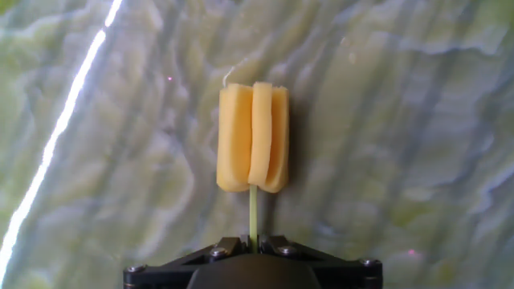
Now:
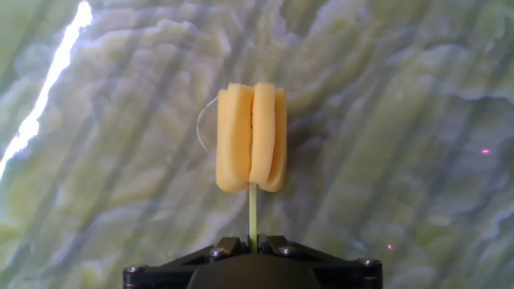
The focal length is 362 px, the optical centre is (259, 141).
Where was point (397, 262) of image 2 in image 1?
[374, 247]
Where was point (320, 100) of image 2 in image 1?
[265, 70]
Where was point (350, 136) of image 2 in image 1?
[302, 107]
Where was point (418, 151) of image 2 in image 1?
[381, 117]
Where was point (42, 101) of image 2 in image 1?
out of view
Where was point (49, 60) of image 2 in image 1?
out of view
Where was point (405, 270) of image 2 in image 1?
[382, 258]
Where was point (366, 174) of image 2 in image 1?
[325, 149]
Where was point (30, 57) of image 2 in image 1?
out of view
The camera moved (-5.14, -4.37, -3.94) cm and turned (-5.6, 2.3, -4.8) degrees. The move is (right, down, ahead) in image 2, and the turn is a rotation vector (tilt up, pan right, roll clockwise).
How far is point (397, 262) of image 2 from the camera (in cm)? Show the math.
In image 1: (374, 247)
Lens distortion: small
Without the rotation = (374, 247) rotated by (5.6, -2.3, 4.8) degrees = (348, 217)
Shift in x = 348 - 397 = -49 px
Pixels from centre = 348 - 259 = 89 px
Depth = (focal length · move right - pixels from centre · move ahead) / shift = (362 · (-5.14) - 89 · (-3.94)) / (-49) = (-1860.68 - (-350.66)) / (-49) = -1510.02 / (-49) = 30.8 cm
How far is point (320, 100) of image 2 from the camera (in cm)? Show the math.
In image 1: (265, 70)
Lens distortion: small
Without the rotation = (265, 70) rotated by (5.6, -2.3, 4.8) degrees = (258, 33)
Shift in y = 33 - 100 = -67 px
Pixels from centre = 33 - 141 = -108 px
Depth = (focal length · move down - pixels from centre · move ahead) / shift = (362 · (-4.37) - (-108) · (-3.94)) / (-67) = (-1581.94 - 425.52) / (-67) = -2007.46 / (-67) = 30.0 cm
